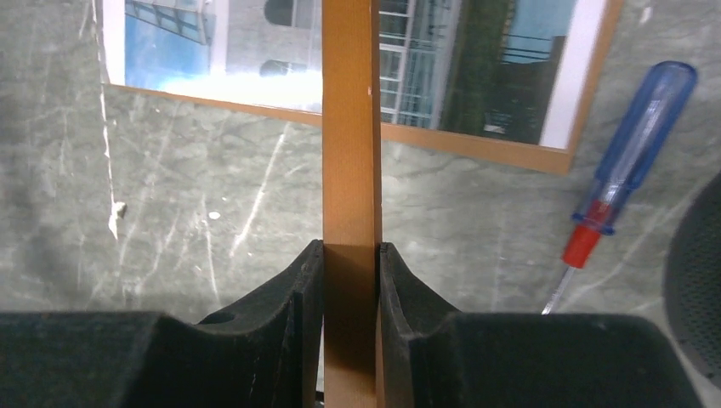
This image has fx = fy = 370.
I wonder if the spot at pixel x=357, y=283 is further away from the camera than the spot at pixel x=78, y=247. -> Nope.
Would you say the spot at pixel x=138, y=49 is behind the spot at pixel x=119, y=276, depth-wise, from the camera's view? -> Nope.
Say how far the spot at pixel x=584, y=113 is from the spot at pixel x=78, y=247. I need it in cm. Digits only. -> 37.7
